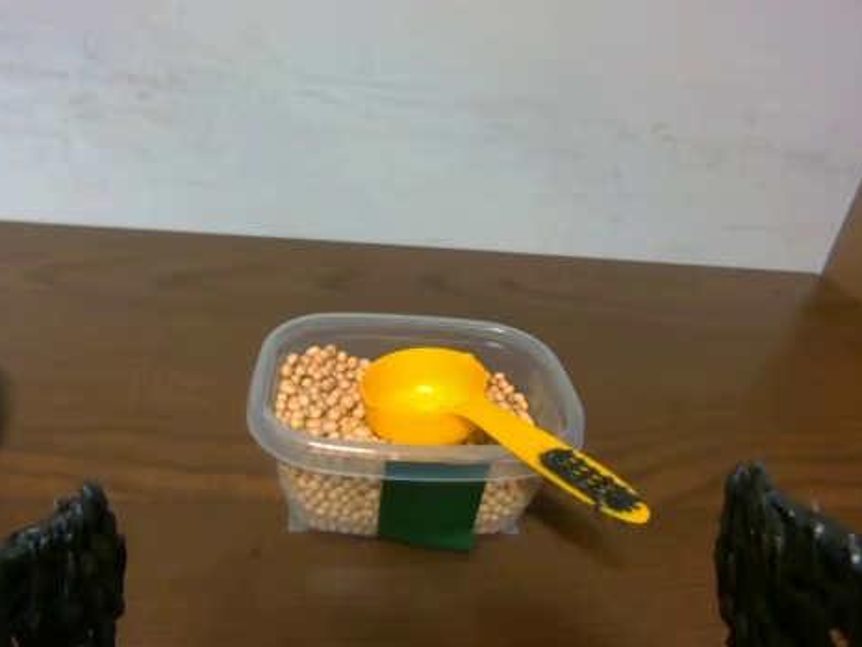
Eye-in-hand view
Q1. What forward advance puts the fingertips level with the yellow scoop at (423, 386)? Reply in plain English.
A1. Measured along the approach axis, the fingertips are short of the yellow scoop at (423, 386) by 20 centimetres.

Q2. Sideways move to line up with the yellow scoop at (423, 386), please. Reply in plain English.
A2. The lateral offset of the yellow scoop at (423, 386) from the gripper fingertips is 1 centimetre right.

